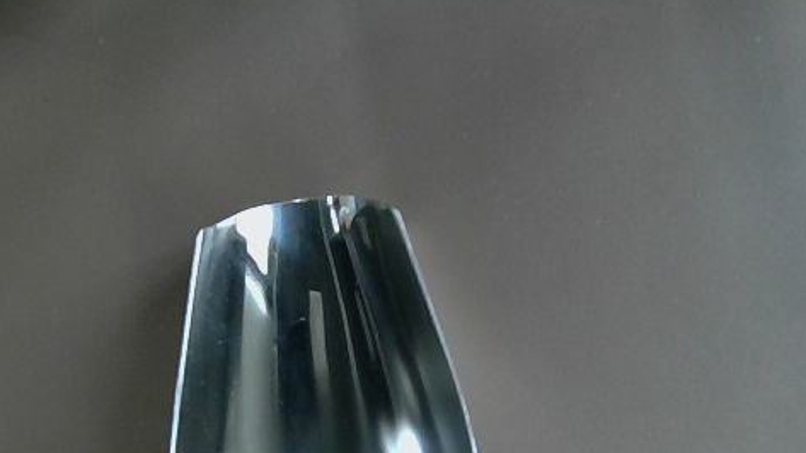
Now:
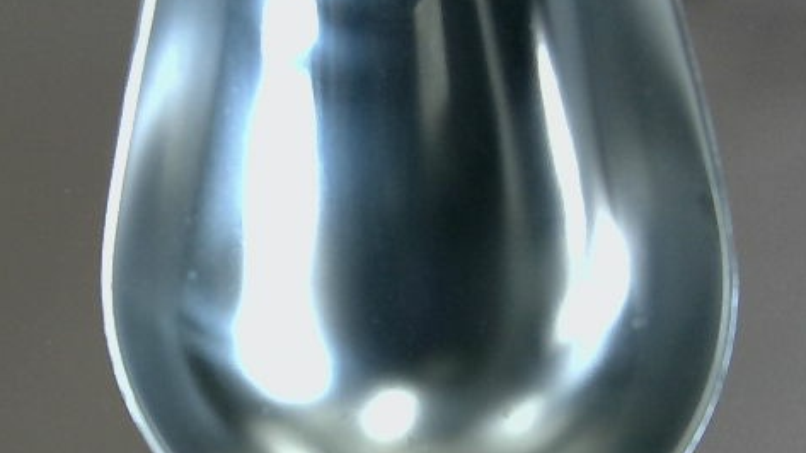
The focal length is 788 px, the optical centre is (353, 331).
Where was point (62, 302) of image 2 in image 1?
out of view
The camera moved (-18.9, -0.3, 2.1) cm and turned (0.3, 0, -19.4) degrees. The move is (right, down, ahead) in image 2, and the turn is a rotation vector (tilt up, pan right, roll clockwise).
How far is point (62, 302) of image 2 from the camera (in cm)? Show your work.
In image 1: out of view, so can't triangulate
Estimated depth ≈ 29.9 cm
